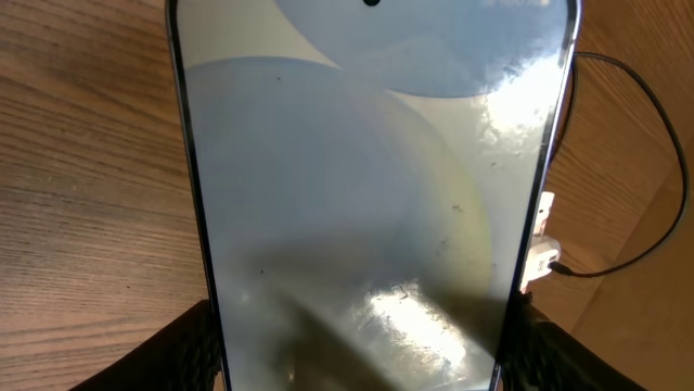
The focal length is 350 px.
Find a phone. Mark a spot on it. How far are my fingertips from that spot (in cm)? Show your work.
Where the fingertips would meet: pixel (344, 321), depth ≈ 9.5 cm
Phone: pixel (370, 106), depth ≈ 6.8 cm
Ahead = object depth − fingertip depth = 6.8 − 9.5 = -2.7 cm
Right of the fingertips ≈ 0.5 cm
Down from the fingertips ≈ -5.1 cm
Total distance = √(ahead² + right² + down²) = √((-2.7)² + 0.5² + (-5.1)²) = 5.8 cm
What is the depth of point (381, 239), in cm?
7.8
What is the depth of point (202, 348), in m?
0.091
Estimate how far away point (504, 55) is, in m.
0.064
